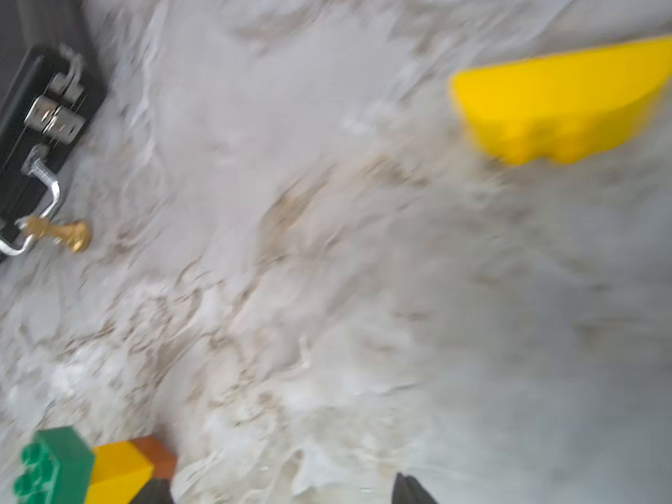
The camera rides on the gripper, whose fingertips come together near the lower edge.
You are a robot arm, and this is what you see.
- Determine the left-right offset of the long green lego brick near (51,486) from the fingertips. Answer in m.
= 0.112 to the left
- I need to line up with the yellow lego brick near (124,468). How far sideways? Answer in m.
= 0.093 to the left
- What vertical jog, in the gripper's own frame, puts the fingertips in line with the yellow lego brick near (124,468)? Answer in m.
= 0.096 down
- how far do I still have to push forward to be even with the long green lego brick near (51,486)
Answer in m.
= 0.054
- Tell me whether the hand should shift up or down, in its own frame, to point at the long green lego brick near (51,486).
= down
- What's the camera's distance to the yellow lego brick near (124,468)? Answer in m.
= 0.214
